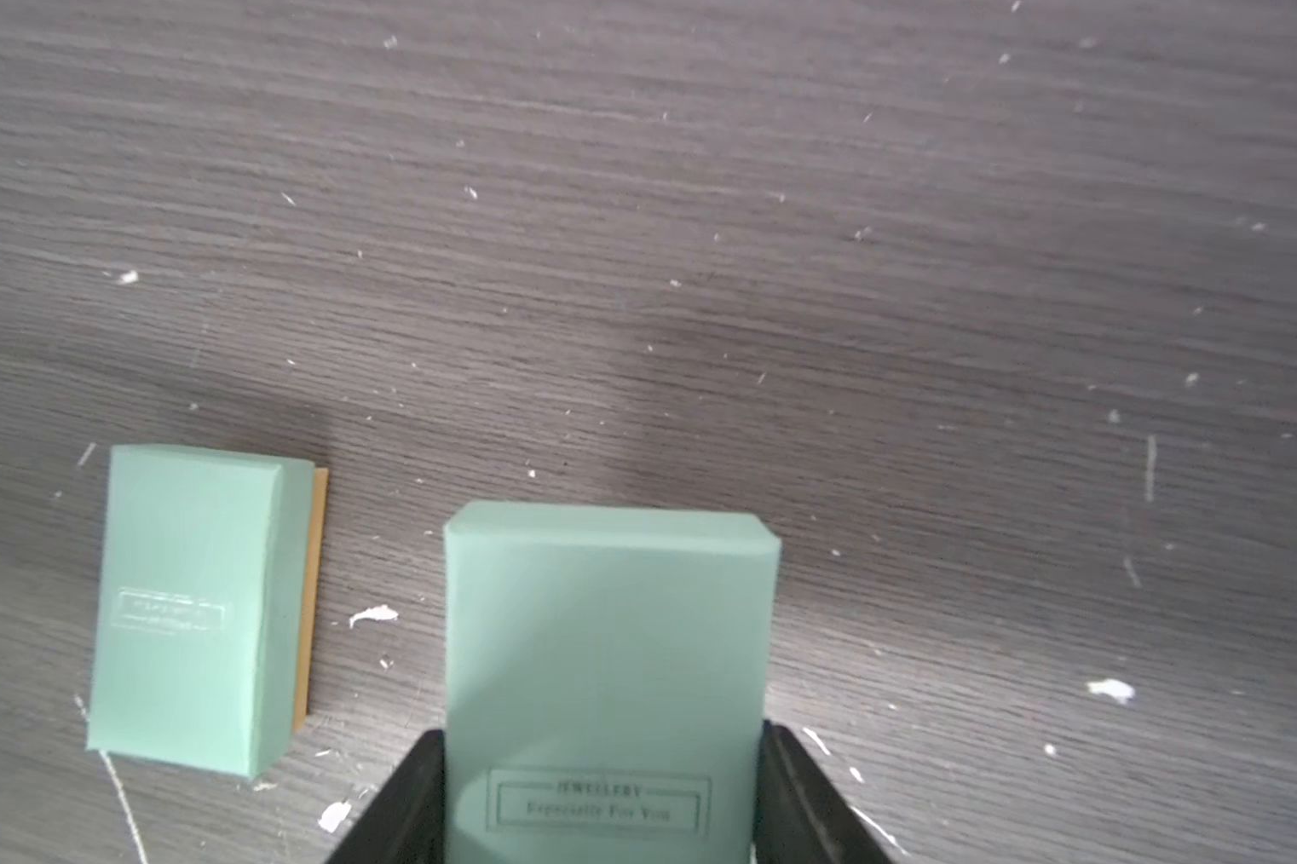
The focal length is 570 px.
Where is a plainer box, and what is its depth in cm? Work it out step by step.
Position in the image: (611, 607)
Edges: (447, 717), (761, 720)
Size in the image = √((761 - 447)² + (720 - 717)²) = 314 px
Actual size ≈ 4.6 cm
Depth = focal length × actual size / size in the image = 570 × 4.6 / 314 = 8.4 cm
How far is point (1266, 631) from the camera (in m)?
0.15
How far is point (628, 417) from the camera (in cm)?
17.2
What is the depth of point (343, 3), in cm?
18.6
